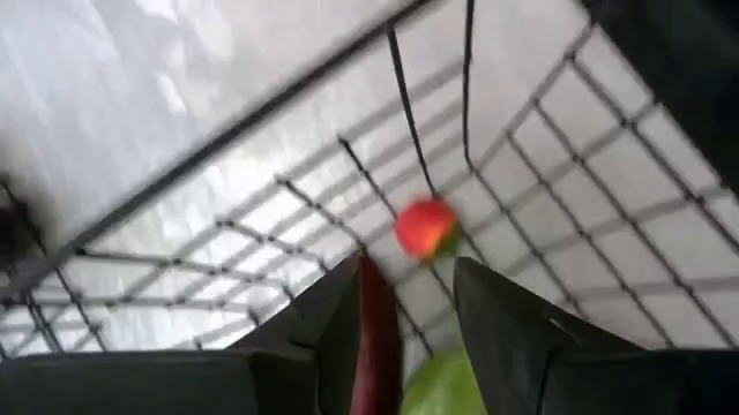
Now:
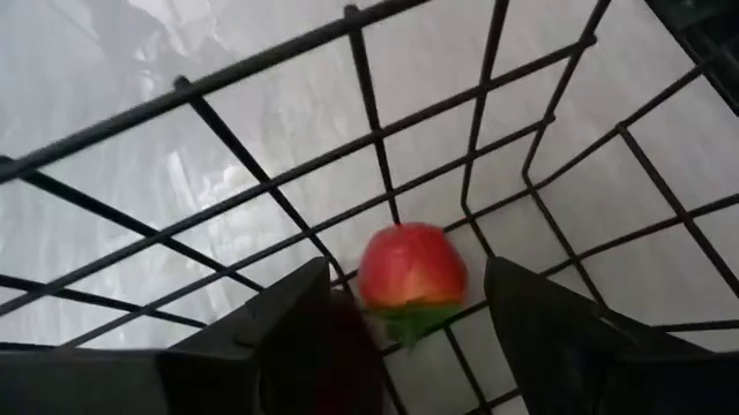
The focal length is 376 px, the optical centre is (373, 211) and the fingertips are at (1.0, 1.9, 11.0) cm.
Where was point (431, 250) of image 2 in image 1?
[435, 216]
